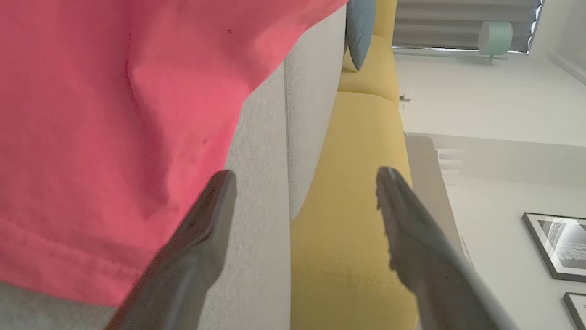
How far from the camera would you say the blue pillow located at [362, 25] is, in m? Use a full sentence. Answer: The estimated depth of the blue pillow located at [362, 25] from the camera is 1.666m.
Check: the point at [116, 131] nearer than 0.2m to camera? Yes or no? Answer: yes
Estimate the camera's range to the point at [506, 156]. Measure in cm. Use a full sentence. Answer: The depth of the point at [506, 156] is 198.7cm.
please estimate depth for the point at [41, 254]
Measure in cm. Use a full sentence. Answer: Seen from the camera, the point at [41, 254] lies at a depth of 11.9cm.
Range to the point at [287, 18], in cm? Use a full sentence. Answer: The point at [287, 18] appears at a camera distance of 13.8cm.
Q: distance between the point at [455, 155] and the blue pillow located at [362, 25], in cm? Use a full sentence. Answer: A straight line from the point at [455, 155] to the blue pillow located at [362, 25] would be 92.2cm long.
